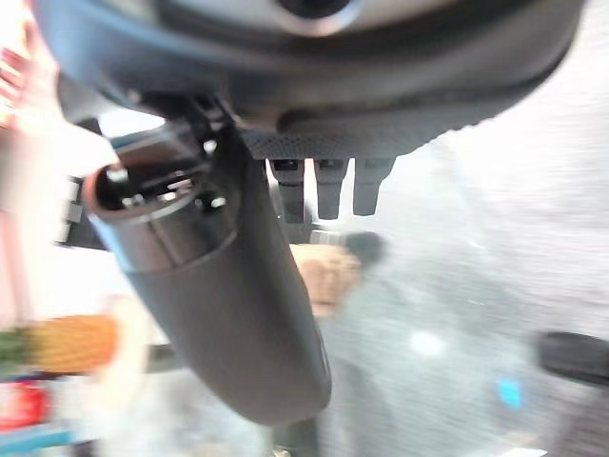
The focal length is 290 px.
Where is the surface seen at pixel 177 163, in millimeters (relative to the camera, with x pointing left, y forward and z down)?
(27, 63, -16)

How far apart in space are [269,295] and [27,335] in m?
0.573

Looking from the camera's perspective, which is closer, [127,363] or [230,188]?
[230,188]

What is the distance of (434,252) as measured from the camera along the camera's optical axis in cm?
61.0

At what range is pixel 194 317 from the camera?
68 millimetres

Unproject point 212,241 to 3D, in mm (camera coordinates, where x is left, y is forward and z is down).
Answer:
(19, 60, 1)

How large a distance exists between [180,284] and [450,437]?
675 mm

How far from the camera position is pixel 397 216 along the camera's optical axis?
66.7cm

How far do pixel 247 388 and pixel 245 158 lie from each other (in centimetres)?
6.6

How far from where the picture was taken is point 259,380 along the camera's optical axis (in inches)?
3.35

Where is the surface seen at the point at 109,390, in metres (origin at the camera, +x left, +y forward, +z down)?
(0.350, 0.525, 0.279)

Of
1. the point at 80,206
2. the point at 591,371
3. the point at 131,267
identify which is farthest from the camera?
the point at 80,206

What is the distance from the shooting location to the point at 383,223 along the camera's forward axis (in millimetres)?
683

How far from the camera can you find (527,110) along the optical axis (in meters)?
0.578

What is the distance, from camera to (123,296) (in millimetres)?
561

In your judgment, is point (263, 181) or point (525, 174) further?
point (525, 174)

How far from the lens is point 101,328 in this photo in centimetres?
52.1

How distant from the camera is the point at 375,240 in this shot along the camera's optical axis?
2.245ft

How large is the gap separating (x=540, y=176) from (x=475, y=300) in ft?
0.867

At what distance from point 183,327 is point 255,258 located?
0.080ft

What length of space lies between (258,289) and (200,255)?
0.059 feet

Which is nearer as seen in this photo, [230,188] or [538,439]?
[230,188]

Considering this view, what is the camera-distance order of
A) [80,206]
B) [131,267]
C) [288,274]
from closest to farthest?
[131,267]
[288,274]
[80,206]
